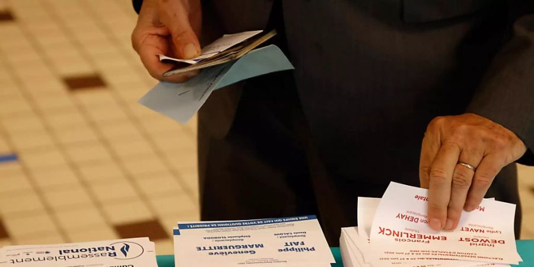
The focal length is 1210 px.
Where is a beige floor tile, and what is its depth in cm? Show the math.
Position in the image: (80, 218)
Edges: (57, 220), (103, 217)
Span in pixels = √((103 − 57)² + (220 − 217)²) = 46 px
Real span ≈ 9.3 cm
Distance = focal length × real span / span in pixels = 1210 × 9.3 / 46 = 244.6 cm
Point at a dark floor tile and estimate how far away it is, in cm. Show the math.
Position in the image: (142, 230)
Edges: (115, 229), (166, 231)
Span in pixels = √((166 − 115)² + (231 − 229)²) = 51 px
Real span ≈ 10.2 cm
Distance = focal length × real span / span in pixels = 1210 × 10.2 / 51 = 242.0 cm
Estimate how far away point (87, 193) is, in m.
2.55
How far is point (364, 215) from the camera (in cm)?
130.9
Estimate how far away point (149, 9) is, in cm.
161.7
